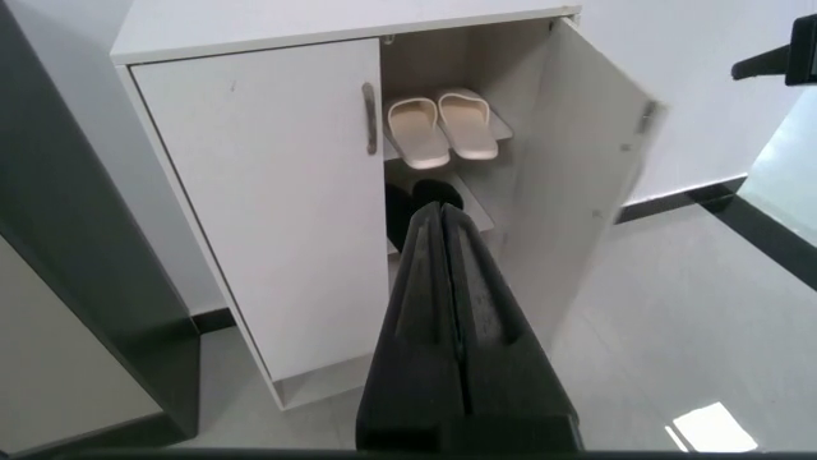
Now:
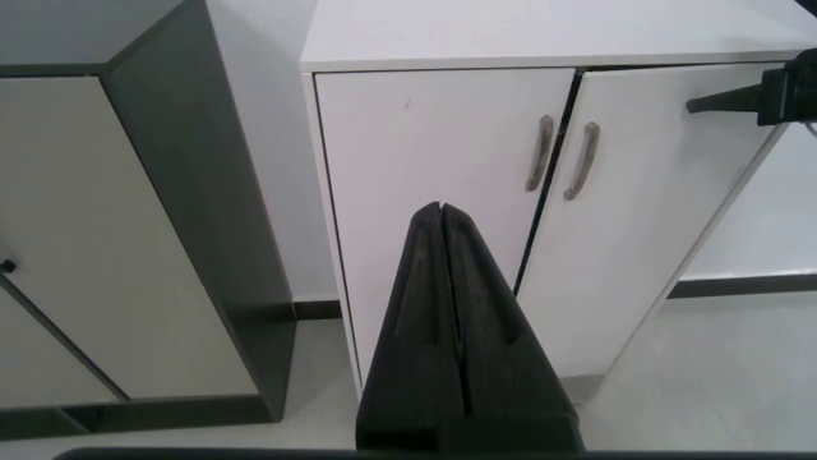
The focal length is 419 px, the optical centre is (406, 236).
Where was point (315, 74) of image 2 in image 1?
[131, 67]
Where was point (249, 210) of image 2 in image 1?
[116, 226]
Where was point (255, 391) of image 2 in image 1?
[160, 410]
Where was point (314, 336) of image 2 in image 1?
[219, 347]
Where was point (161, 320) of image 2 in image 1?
[26, 353]
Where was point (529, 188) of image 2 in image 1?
[370, 152]
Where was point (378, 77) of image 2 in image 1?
[196, 64]
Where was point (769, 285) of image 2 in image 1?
[620, 218]
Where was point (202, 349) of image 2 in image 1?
[85, 376]
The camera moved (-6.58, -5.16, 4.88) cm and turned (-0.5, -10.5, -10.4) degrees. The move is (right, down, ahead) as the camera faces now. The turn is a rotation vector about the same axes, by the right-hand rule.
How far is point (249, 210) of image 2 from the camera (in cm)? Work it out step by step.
Match in image 1: (116, 226)
Lens distortion: small
Corrected for the turn = (116, 226) rotated by (0.5, 10.5, 10.4) degrees = (223, 183)
Shift in y = 183 - 210 = -27 px
Pixels from centre = 183 - 236 = -53 px
Depth = (focal length × move down - pixels from centre × move ahead) / shift = (419 × (-5.16) - (-53) × 4.88) / (-27) = (-2162.04 - (-258.64)) / (-27) = -1903.4 / (-27) = 70.5 cm
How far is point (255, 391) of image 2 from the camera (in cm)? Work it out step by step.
Match in image 1: (160, 410)
Lens distortion: small
Corrected for the turn = (160, 410) rotated by (0.5, 10.5, 10.4) degrees = (231, 354)
Shift in y = 354 - 391 = -37 px
Pixels from centre = 354 - 236 = 118 px
Depth = (focal length × move down - pixels from centre × move ahead) / shift = (419 × (-5.16) - 118 × 4.88) / (-37) = (-2162.04 - 575.84) / (-37) = -2737.88 / (-37) = 74.0 cm
